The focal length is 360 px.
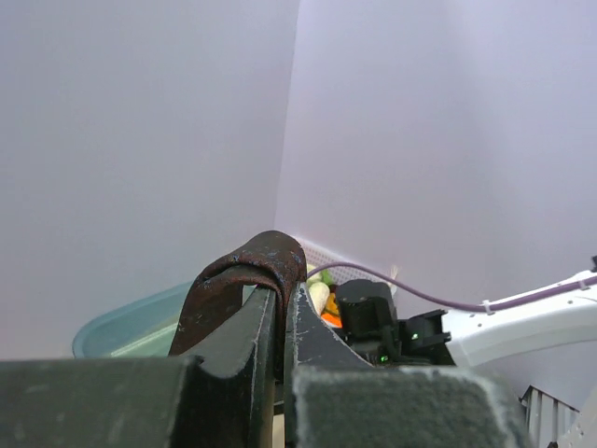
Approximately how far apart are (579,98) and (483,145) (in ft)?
0.536

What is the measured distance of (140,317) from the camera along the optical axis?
734 millimetres

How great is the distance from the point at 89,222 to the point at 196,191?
8.89 inches

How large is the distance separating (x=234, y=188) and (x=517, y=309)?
63.9cm

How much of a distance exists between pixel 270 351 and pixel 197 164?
2.248ft

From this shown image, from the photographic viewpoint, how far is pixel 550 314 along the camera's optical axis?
1.240ft

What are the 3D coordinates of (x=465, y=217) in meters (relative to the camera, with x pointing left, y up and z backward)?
(-0.344, 0.019, -0.773)

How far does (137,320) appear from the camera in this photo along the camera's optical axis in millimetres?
732

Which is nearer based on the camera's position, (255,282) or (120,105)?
(255,282)

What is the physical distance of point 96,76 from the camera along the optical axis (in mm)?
512

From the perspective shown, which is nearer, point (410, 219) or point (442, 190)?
point (442, 190)

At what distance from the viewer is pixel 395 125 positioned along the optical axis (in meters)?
0.800

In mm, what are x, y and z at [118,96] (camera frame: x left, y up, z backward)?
(283, 199, -549)

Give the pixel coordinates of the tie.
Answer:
(250,269)

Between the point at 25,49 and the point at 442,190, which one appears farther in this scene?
the point at 442,190

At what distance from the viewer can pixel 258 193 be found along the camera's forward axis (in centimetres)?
95.7

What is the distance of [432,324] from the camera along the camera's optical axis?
1.508 ft

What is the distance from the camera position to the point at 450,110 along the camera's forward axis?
2.392ft
